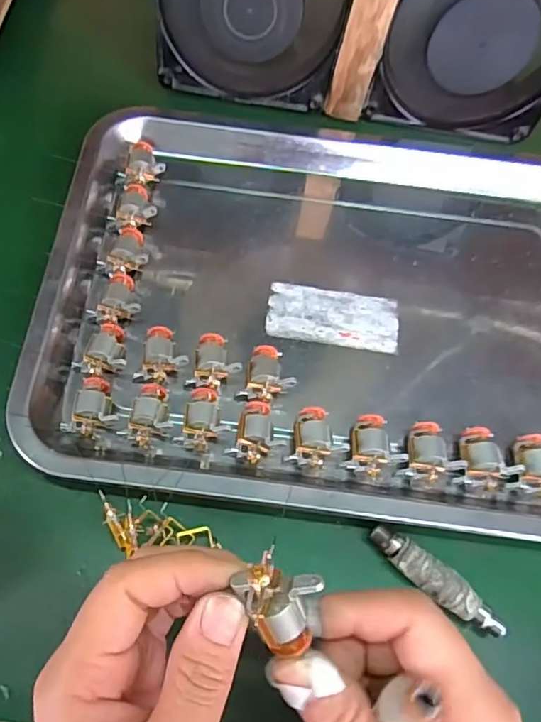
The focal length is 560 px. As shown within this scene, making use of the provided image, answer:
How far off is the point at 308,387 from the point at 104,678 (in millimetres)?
503

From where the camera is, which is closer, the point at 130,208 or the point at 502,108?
the point at 130,208

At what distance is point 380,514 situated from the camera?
27.7 cm

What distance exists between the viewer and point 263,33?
0.39 m

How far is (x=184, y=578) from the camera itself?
0.17 m

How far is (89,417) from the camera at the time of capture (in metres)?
0.28

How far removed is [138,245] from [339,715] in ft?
0.88

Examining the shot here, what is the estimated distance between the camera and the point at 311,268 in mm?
635

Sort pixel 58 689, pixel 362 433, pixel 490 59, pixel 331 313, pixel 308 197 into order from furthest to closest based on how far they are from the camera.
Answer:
pixel 308 197, pixel 490 59, pixel 331 313, pixel 362 433, pixel 58 689

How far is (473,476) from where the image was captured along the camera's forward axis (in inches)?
11.69

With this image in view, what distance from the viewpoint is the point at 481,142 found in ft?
1.48

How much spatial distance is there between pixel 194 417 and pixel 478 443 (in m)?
0.15

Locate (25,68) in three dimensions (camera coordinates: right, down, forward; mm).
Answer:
(-206, -239, 478)

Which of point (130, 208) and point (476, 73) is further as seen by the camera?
point (476, 73)

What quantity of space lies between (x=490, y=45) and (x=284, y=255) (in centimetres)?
27.5

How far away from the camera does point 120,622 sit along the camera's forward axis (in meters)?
0.16

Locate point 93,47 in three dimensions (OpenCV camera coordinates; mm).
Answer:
(-162, -275, 524)

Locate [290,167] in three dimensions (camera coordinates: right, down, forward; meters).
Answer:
(0.012, -0.155, 0.490)

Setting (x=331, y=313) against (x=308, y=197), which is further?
(x=308, y=197)

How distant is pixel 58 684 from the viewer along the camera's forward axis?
0.15 metres

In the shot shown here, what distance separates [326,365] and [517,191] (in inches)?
10.57

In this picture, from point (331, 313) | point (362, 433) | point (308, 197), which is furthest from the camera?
point (308, 197)

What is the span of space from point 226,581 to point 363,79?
357 millimetres
